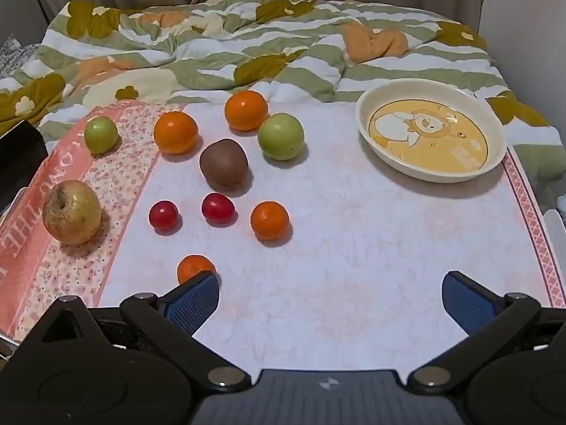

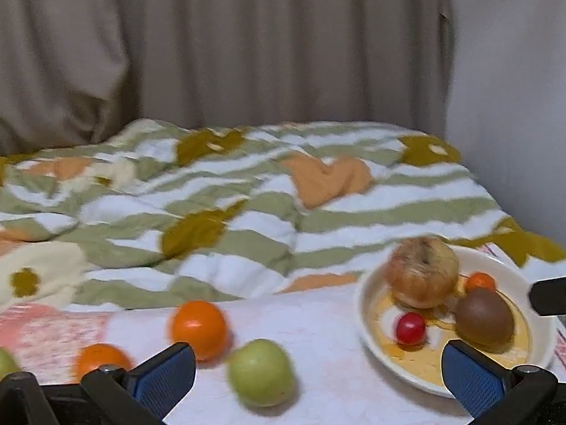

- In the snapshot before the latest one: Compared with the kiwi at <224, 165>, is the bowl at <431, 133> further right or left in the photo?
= right
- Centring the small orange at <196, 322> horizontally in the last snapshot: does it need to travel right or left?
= right
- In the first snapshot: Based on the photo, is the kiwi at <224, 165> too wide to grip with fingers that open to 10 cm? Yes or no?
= no
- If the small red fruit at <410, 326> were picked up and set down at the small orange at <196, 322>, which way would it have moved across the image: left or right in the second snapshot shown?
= left
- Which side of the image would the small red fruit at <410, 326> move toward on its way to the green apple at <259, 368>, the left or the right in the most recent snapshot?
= left
